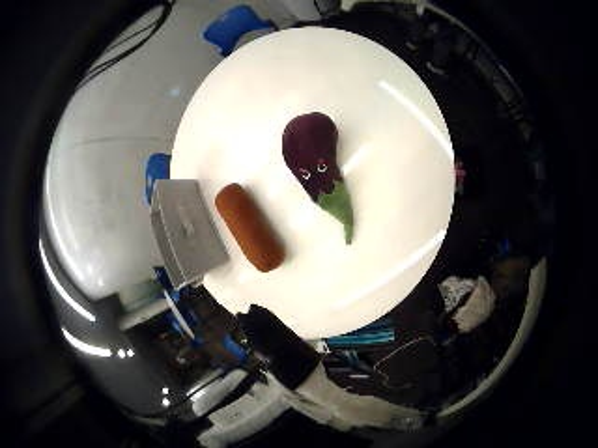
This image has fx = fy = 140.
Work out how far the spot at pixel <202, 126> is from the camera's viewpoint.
39.8 centimeters.
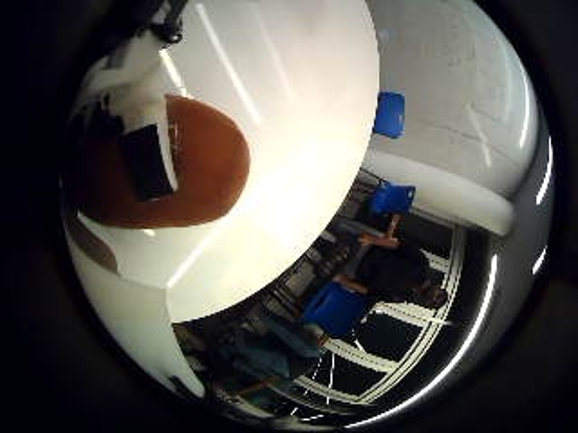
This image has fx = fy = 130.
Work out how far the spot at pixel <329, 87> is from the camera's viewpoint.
23.4 centimeters.
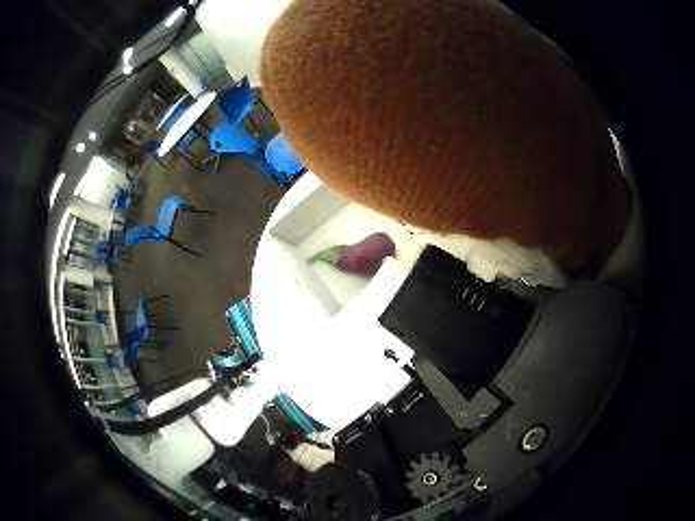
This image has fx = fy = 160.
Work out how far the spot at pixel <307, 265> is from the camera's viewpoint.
43.5 centimeters.
